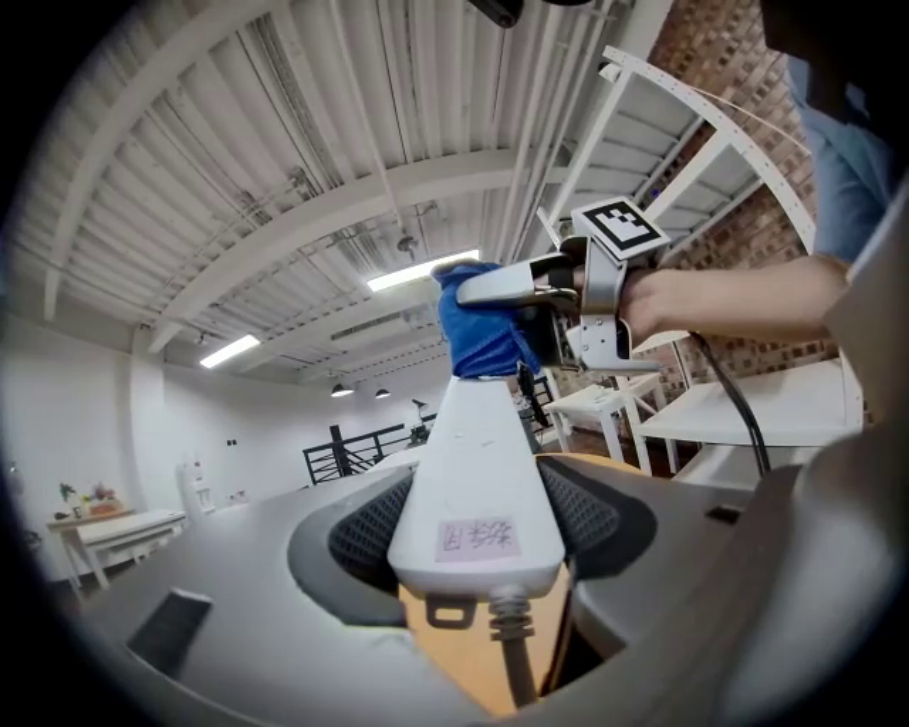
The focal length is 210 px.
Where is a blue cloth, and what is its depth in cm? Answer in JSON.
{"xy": [487, 344], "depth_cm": 18.3}
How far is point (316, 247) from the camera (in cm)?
183.1
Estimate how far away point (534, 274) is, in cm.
16.5
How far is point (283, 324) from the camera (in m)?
2.706
